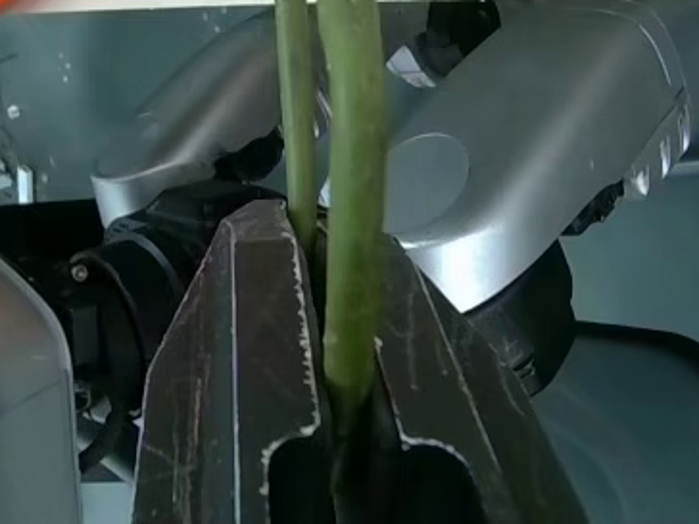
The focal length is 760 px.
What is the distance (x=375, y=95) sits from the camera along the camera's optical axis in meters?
0.059

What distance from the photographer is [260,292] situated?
71 millimetres

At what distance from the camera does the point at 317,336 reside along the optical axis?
68 mm

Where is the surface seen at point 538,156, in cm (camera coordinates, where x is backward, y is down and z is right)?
(-32.2, -4.4, 7.7)

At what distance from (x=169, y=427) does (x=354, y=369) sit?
0.052 feet

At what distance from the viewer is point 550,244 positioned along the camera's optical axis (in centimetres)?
32.9

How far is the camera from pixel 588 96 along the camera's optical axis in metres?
0.335

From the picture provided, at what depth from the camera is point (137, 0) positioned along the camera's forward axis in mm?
253

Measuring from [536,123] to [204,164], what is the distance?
0.238 m

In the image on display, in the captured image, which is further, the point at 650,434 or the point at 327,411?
the point at 650,434

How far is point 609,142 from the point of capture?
34.4 cm

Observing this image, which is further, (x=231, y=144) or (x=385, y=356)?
(x=231, y=144)

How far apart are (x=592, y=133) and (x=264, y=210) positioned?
28.1 cm

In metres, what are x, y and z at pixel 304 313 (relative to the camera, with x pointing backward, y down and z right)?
(-0.069, 0.005, -0.004)

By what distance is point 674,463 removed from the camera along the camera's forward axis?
56.6cm

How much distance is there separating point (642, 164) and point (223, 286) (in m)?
0.335

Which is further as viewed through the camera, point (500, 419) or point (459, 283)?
point (459, 283)
